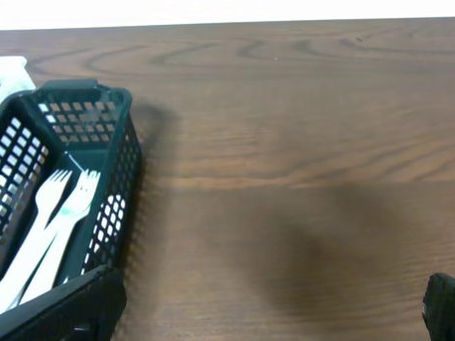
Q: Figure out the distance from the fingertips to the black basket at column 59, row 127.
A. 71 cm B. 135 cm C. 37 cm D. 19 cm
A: C
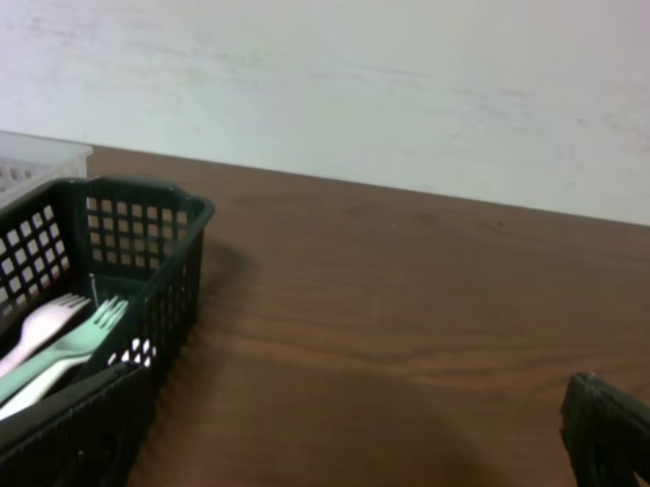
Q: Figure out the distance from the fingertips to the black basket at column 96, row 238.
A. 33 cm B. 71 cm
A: A
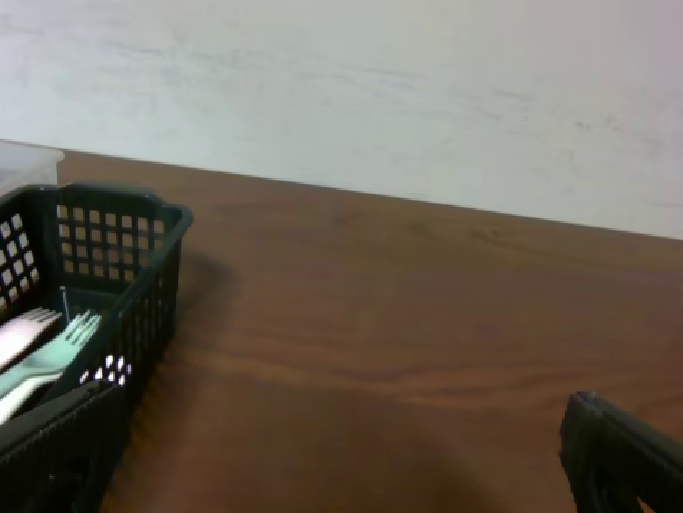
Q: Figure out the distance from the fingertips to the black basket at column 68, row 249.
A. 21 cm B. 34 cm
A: B
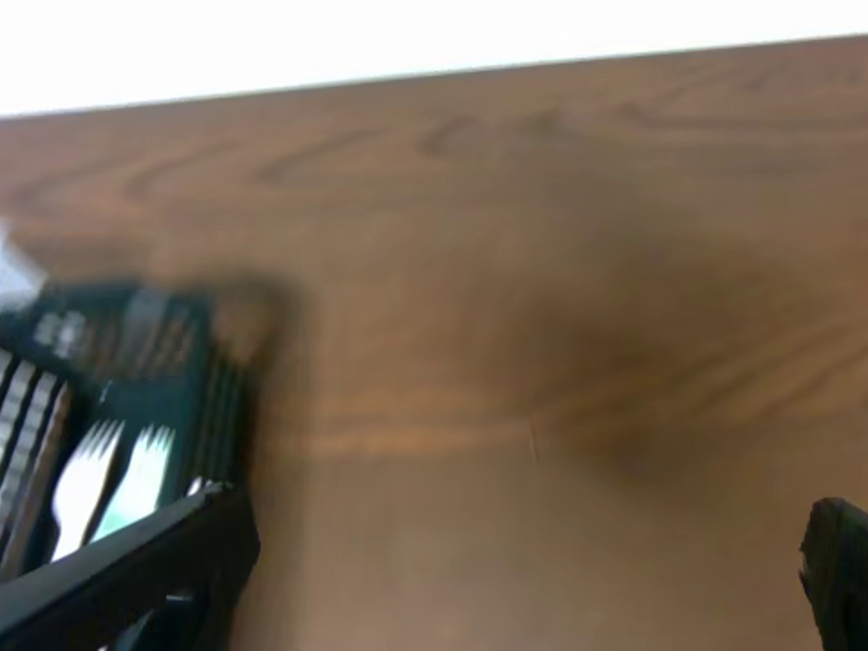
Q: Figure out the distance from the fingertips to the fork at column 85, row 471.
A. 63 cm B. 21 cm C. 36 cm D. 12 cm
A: C
